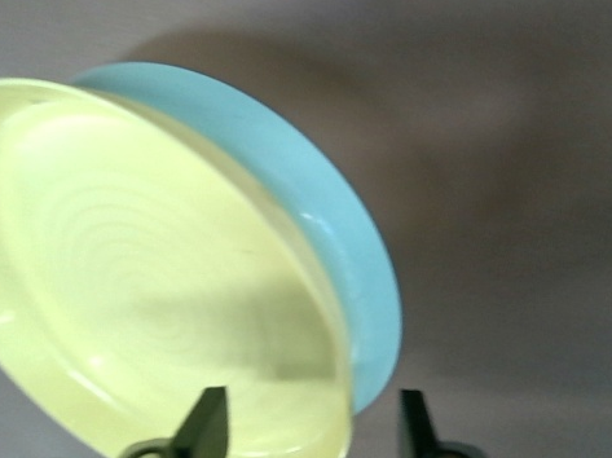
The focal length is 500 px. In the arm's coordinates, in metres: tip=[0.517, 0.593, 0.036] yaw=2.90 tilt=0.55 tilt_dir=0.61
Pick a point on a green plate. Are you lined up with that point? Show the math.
Green plate: pixel (139, 256)
Where the gripper would land: (331, 385)
Offset right in the image ~ -0.076 m
Offset up in the image ~ 0.036 m
Image right, in the arm's axes = (cos(yaw), sin(yaw)) = (cos(2.90), sin(2.90)) = (-0.971, 0.239)
Image up, in the arm's axes = (-sin(yaw), cos(yaw)) = (-0.239, -0.971)
Move = offset right * image right + offset up * image up = -0.076 * (-0.971, 0.239) + 0.036 * (-0.239, -0.971) = (0.065, -0.053) m
Goal = tip + move = (0.517, 0.593) + (0.065, -0.053) = (0.582, 0.540) m
Length of the move = sqrt(0.065**2 + (-0.053)**2) = 0.084 m
Lined up (within 0.02 m)? 0.084 >= 0.02, so no
